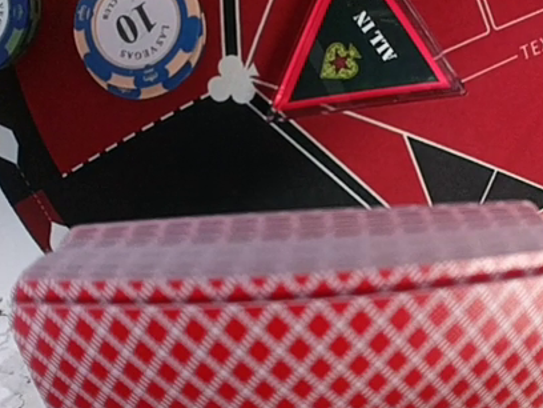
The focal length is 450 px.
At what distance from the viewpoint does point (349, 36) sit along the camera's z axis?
13.7 cm

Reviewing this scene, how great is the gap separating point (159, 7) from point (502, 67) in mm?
122

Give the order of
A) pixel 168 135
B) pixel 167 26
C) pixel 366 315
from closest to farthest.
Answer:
pixel 366 315, pixel 167 26, pixel 168 135

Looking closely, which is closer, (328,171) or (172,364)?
(172,364)

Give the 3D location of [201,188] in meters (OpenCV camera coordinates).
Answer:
(-0.025, -0.005, 0.157)

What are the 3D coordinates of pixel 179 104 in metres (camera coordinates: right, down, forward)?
(-0.031, -0.033, 0.146)

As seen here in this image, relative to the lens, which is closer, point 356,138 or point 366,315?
point 366,315

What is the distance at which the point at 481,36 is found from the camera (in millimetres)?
141

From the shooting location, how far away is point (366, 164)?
0.157 meters

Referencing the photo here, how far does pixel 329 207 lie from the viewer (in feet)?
0.532

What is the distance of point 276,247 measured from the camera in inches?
1.80

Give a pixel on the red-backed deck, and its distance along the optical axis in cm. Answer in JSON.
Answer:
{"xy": [298, 362], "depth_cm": 4.2}

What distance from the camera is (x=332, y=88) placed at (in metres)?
0.143

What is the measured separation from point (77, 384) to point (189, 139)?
113mm

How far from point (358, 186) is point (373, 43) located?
0.051m

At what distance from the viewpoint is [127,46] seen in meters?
0.125

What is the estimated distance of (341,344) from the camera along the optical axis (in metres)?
0.041

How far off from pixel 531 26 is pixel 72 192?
18.2 cm
